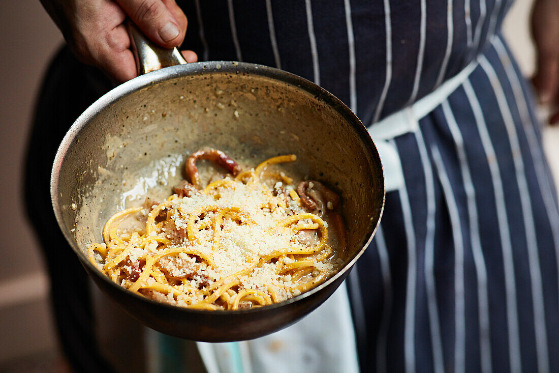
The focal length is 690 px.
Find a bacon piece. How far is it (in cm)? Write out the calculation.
Location: (213, 159)
Edge pixels: (185, 167), (236, 162)
Size in the image = sqrt((236 - 185)^2 + (167 - 162)^2) = 51 px
Physical size ≈ 3.7 cm
Distance from the camera = focal length * physical size / size in the image = 690 * 3.7 / 51 = 50.1 cm
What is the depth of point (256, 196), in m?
0.47
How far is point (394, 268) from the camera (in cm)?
65.5
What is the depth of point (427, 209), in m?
0.66
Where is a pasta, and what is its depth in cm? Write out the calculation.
Location: (225, 239)
Edge pixels: (89, 257), (342, 226)
Size in the image = sqrt((342 - 89)^2 + (257 - 226)^2) = 255 px
Physical size ≈ 16.6 cm
Distance from the camera = focal length * physical size / size in the image = 690 * 16.6 / 255 = 44.9 cm
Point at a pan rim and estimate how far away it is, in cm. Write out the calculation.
Location: (212, 69)
Edge pixels: (59, 150), (380, 165)
Size in the image = sqrt((380 - 59)^2 + (165 - 150)^2) = 321 px
Physical size ≈ 21.0 cm
Distance from the camera = focal length * physical size / size in the image = 690 * 21.0 / 321 = 45.1 cm
